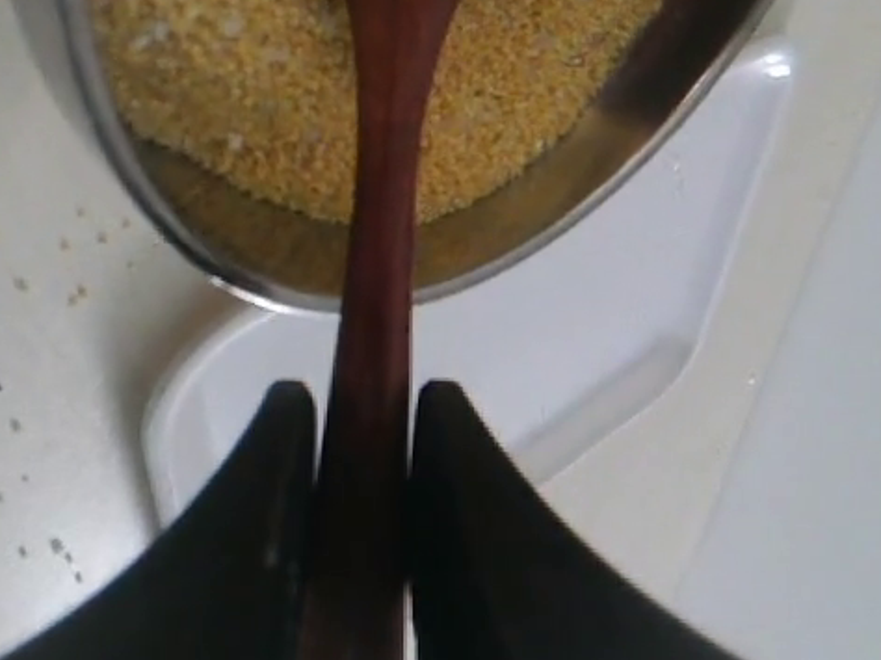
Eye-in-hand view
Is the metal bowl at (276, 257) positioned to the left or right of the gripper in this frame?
left
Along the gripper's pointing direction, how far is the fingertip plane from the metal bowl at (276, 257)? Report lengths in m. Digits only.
0.015
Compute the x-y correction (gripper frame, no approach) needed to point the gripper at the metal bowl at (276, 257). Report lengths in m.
0.012 to the left; 0.021 up
